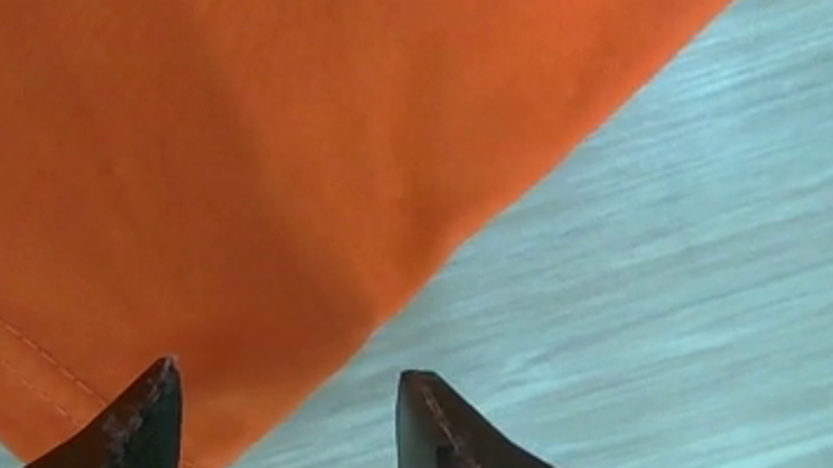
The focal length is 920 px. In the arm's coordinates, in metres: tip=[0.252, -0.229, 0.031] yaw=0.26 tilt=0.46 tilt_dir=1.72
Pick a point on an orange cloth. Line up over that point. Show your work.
Orange cloth: pixel (83, 45)
Spot straight below the gripper: (290, 342)
Gap right in the image ≈ -0.032 m
Gap up in the image ≈ 0.052 m
Image right, in the arm's axes = (cos(yaw), sin(yaw)) = (cos(0.26), sin(0.26)) = (0.966, 0.257)
Image up, in the arm's axes = (-sin(yaw), cos(yaw)) = (-0.257, 0.966)
Move = gap right * image right + gap up * image up = -0.032 * (0.966, 0.257) + 0.052 * (-0.257, 0.966) = (-0.044, 0.042) m
Goal = tip + move = (0.252, -0.229) + (-0.044, 0.042) = (0.208, -0.187) m
Length of the move = sqrt((-0.044)^2 + 0.042^2) = 0.061 m
Lined up before the move (within 0.02 m)? 0.061 >= 0.02, so no
